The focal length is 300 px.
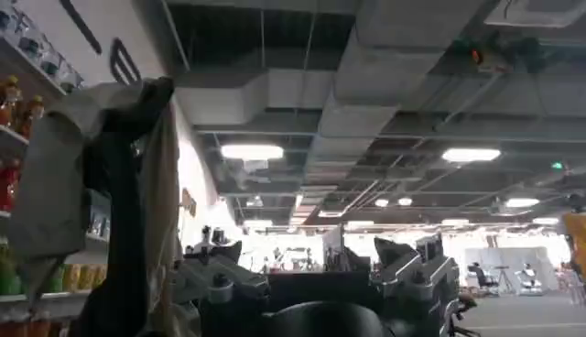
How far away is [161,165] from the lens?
43.2cm

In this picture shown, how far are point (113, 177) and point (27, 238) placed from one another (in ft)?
0.352

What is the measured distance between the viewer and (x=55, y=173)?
35.4 cm

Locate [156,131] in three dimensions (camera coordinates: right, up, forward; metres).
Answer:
(-0.205, 0.063, 0.440)

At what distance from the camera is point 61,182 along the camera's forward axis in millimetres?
356

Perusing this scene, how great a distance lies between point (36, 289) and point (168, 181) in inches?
8.64

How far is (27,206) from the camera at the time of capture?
0.335 metres

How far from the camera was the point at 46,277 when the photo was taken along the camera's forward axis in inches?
16.30

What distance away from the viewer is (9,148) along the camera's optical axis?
0.812 meters

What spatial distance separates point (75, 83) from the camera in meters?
1.081

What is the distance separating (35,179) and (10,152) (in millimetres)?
692

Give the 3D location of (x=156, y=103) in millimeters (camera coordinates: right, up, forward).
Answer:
(-202, 102, 433)

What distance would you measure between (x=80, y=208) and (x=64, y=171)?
4.8 cm

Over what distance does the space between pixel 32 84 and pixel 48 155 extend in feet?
2.478

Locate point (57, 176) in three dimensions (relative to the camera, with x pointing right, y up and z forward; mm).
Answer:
(-283, -2, 355)

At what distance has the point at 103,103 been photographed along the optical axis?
0.400 metres

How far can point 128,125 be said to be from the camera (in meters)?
0.412
